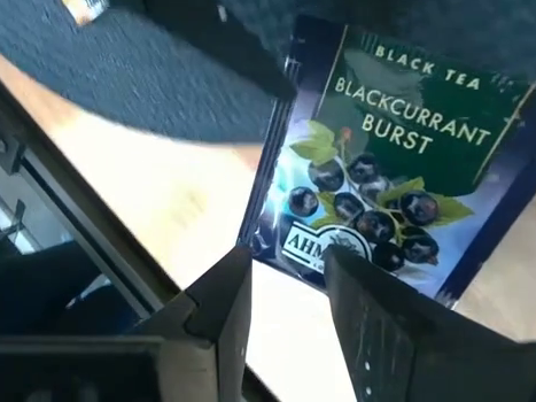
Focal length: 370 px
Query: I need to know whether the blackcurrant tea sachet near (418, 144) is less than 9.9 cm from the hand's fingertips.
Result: yes
